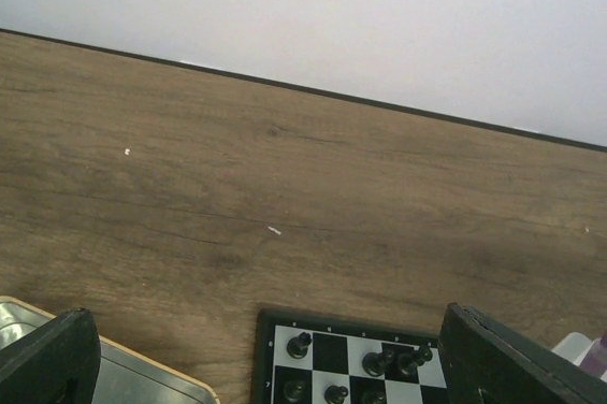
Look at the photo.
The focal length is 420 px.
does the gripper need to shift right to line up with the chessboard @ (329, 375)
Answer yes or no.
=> Yes.
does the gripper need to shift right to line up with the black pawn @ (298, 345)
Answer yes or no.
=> Yes.
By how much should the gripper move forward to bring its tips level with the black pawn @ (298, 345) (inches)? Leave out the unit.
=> 7.0
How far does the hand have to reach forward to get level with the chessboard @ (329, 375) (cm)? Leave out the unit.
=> 17.2
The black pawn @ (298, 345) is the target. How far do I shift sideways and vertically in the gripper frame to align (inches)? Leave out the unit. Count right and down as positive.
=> [0.9, 7.5]
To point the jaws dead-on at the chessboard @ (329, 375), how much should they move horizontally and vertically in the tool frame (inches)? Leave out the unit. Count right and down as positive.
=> [2.0, 8.6]
